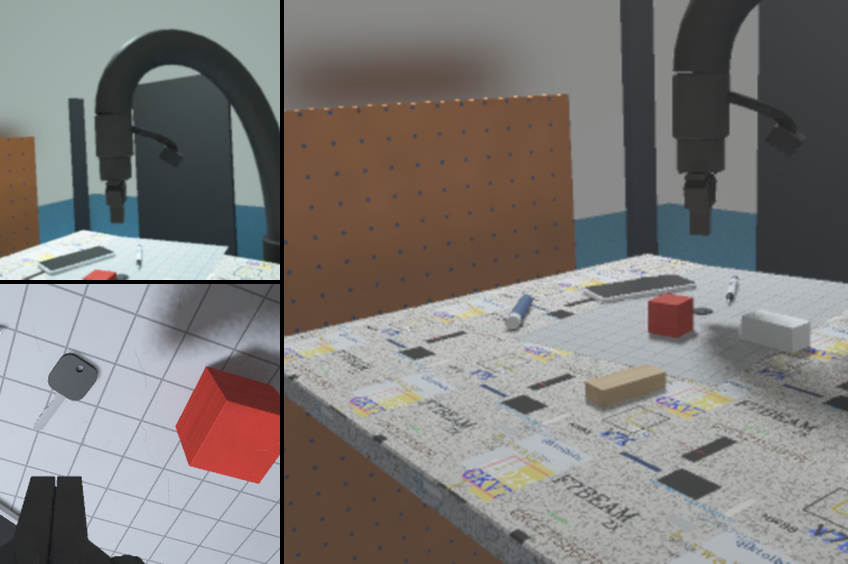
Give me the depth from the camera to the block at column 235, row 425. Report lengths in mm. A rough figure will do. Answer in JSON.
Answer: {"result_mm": 204}
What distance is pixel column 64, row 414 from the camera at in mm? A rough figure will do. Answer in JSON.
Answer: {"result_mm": 235}
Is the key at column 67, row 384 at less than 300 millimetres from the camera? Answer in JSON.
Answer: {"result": true}
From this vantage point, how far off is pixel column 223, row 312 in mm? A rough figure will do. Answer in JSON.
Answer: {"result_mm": 216}
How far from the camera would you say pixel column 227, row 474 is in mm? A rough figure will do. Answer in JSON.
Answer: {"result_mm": 219}
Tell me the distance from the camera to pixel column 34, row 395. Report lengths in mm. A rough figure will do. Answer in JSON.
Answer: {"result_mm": 226}
